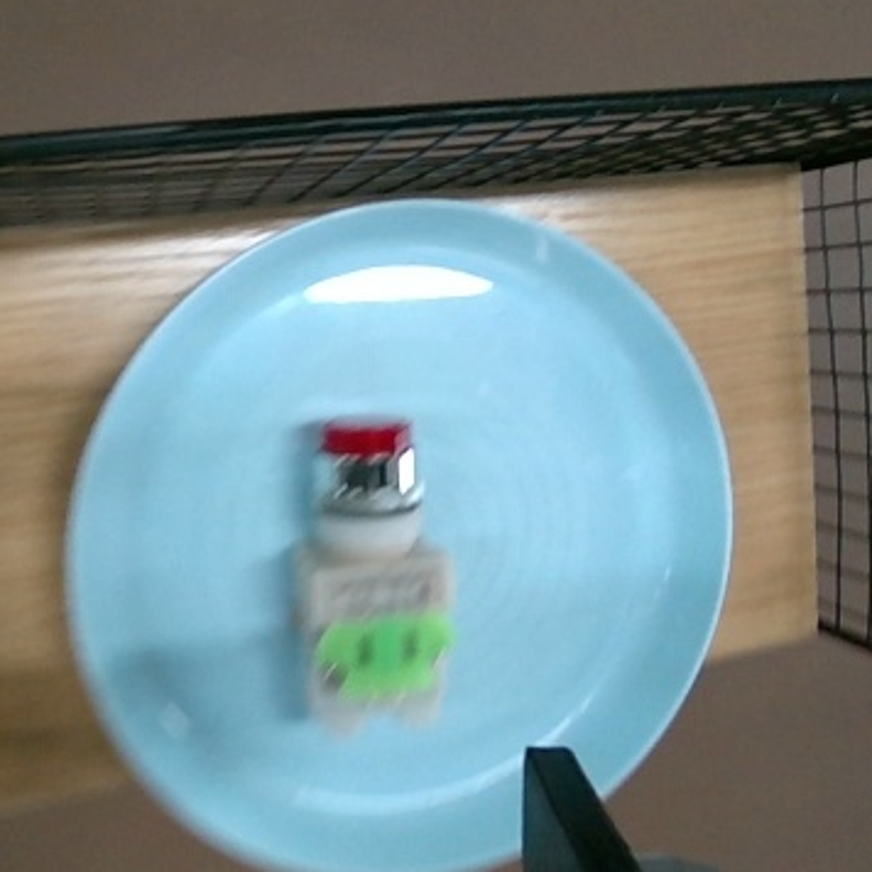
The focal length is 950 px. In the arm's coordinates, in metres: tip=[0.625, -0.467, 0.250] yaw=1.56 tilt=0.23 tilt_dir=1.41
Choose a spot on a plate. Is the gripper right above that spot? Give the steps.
Plate: pixel (571, 451)
Where the gripper would land: (182, 584)
Offset right in the picture ≈ 0.120 m
Offset up in the picture ≈ 0.033 m
Picture right, in the arm's axes = (cos(yaw), sin(yaw)) = (cos(1.56), sin(1.56)) = (0.011, 1.000)
Picture up, in the arm's axes = (-sin(yaw), cos(yaw)) = (-1.000, 0.011)
Move = offset right × picture right + offset up × picture up = 0.120 × (0.011, 1.000) + 0.033 × (-1.000, 0.011) = (-0.032, 0.120) m
Goal = tip + move = (0.625, -0.467) + (-0.032, 0.120) = (0.593, -0.347) m
Length of the move = √((-0.032)² + 0.120²) = 0.124 m
Lined up (within 0.02 m)? 0.124 ≥ 0.02, so no
